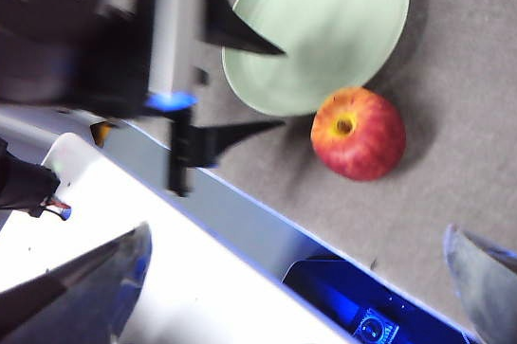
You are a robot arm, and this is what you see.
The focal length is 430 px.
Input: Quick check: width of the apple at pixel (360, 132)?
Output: 72 mm
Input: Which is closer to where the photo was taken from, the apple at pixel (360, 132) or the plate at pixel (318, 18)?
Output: the apple
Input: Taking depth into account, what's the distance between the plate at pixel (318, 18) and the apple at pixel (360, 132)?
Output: 183 mm
